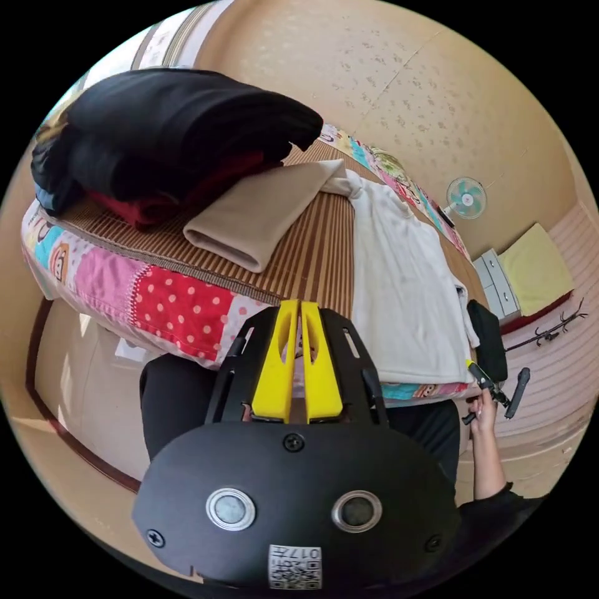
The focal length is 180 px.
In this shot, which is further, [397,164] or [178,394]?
[397,164]

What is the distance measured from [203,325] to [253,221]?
0.550 feet

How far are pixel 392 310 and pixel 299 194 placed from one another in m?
0.312

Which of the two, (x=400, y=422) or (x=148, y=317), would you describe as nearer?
(x=148, y=317)

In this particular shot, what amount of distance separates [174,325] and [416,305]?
489 millimetres

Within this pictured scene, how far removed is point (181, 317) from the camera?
189mm

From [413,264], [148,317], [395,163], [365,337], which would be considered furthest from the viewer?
[395,163]

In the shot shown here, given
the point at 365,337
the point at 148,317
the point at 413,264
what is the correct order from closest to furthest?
the point at 148,317, the point at 365,337, the point at 413,264

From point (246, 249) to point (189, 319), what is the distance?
112 mm

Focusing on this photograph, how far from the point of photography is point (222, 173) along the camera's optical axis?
9.66 inches

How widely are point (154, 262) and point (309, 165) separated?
411 mm

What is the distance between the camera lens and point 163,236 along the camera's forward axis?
0.697 ft

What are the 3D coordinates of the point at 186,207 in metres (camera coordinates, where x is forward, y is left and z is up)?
(0.245, 0.205, 0.173)

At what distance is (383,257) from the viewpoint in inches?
15.43

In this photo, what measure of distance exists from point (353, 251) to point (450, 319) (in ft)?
1.313

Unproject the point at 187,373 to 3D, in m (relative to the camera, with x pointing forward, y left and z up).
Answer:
(0.240, 0.186, -0.112)

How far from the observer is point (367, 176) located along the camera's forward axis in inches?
27.15

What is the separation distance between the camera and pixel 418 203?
0.989m

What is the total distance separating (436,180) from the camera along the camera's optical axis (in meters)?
1.247

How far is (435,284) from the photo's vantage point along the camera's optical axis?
0.473m

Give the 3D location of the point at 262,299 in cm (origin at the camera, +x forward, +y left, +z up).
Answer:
(22.9, 5.1, 0.7)

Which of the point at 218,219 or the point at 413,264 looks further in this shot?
the point at 413,264

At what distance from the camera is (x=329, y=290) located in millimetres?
286
